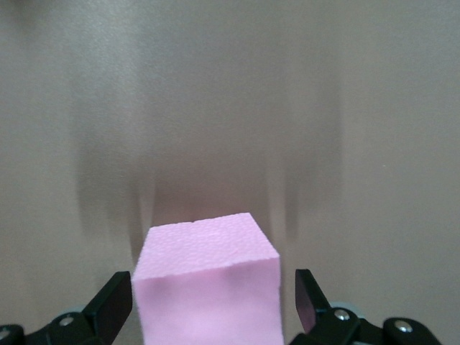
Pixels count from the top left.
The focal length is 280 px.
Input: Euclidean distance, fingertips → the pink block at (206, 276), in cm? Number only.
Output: 5.5
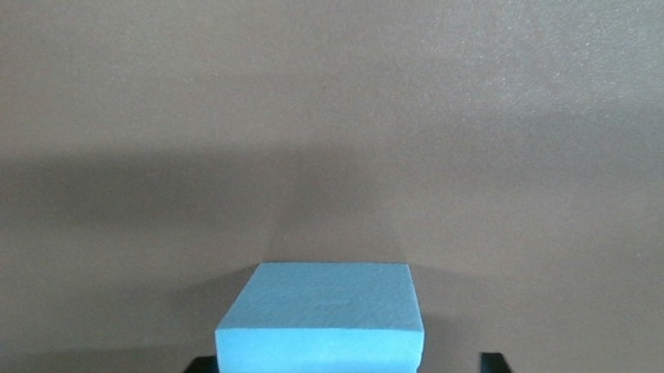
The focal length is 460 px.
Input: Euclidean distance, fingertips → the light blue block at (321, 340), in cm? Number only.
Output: 4.1
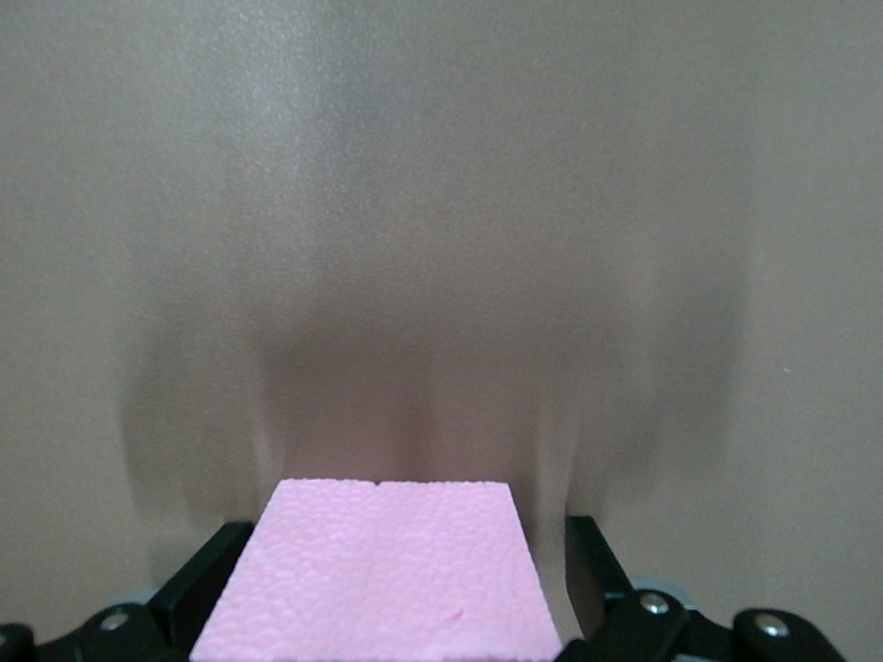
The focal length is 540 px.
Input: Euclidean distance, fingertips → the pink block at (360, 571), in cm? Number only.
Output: 6.1
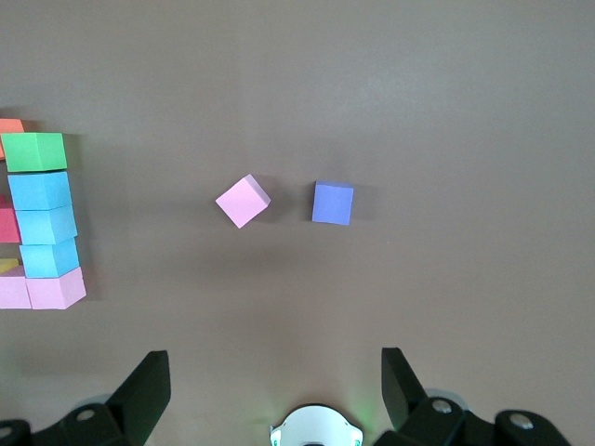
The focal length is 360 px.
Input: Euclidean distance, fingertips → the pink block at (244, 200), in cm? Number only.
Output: 42.5
